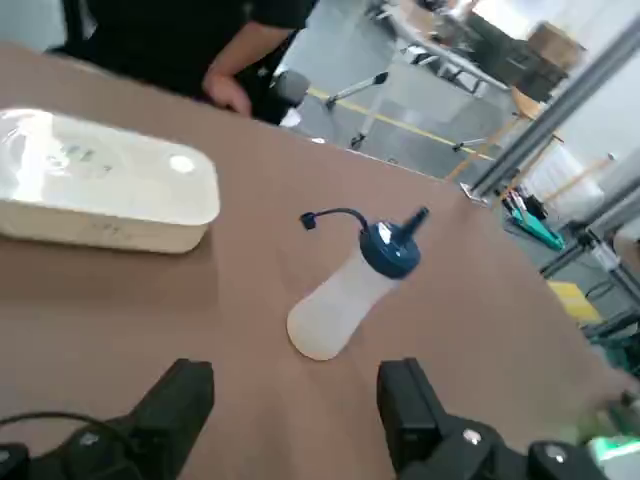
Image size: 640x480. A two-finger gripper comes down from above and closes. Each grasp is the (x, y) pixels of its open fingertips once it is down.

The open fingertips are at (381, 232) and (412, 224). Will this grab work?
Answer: Yes

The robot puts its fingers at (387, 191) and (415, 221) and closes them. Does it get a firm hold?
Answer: No

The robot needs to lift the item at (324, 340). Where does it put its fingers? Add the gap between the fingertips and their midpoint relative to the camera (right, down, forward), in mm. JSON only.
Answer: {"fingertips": [[378, 210], [432, 255]], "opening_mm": 60, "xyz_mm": [71, -10, 334]}

